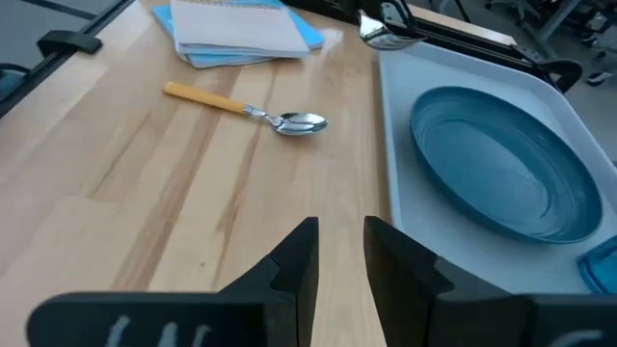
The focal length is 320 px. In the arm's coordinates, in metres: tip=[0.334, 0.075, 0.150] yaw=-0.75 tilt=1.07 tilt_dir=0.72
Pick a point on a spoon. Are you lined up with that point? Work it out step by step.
Spoon: at (294, 123)
Where the gripper would land if lowered straight down: (283, 338)
Offset right in the image ~ -0.003 m
Offset up in the image ~ 0.212 m
Image right, in the arm's axes = (cos(yaw), sin(yaw)) = (cos(-0.75), sin(-0.75)) = (0.732, -0.682)
Image up, in the arm's axes = (-sin(yaw), cos(yaw)) = (0.682, 0.732)
Move = offset right * image right + offset up * image up = -0.003 * (0.732, -0.682) + 0.212 * (0.682, 0.732) = (0.142, 0.157) m
Goal = tip + move = (0.334, 0.075) + (0.142, 0.157) = (0.476, 0.232) m
Distance to move = sqrt(0.142**2 + 0.157**2) = 0.212 m
Lined up (within 0.02 m)? 0.212 >= 0.02, so no
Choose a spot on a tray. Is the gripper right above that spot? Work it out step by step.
Tray: at (525, 268)
Where the gripper would land if lowered straight down: (283, 338)
Offset right in the image ~ 0.243 m
Offset up in the image ~ 0.077 m
Image right, in the arm's axes = (cos(yaw), sin(yaw)) = (cos(-0.75), sin(-0.75)) = (0.732, -0.682)
Image up, in the arm's axes = (-sin(yaw), cos(yaw)) = (0.682, 0.732)
Move = offset right * image right + offset up * image up = 0.243 * (0.732, -0.682) + 0.077 * (0.682, 0.732) = (0.230, -0.109) m
Goal = tip + move = (0.334, 0.075) + (0.230, -0.109) = (0.564, -0.034) m
Distance to move = sqrt(0.230**2 + (-0.109)**2) = 0.255 m
Lined up (within 0.02 m)? 0.255 >= 0.02, so no
